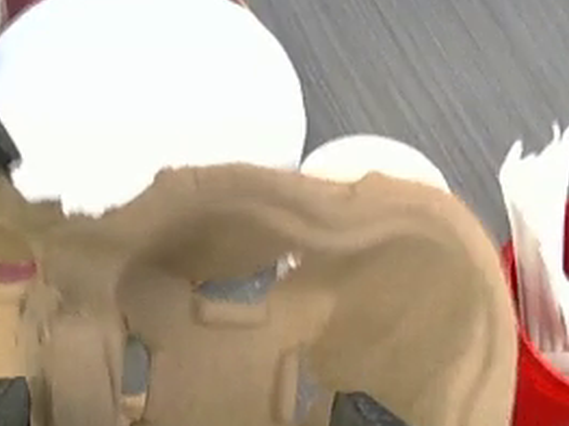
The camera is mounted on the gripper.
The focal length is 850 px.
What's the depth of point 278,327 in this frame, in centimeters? About 19.8 cm
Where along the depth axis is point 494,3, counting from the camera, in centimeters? About 66.5 cm
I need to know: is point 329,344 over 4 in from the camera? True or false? True
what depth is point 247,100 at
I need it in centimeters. About 56.1 cm
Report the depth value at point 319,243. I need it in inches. About 6.6 in
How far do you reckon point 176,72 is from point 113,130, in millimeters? About 61 mm
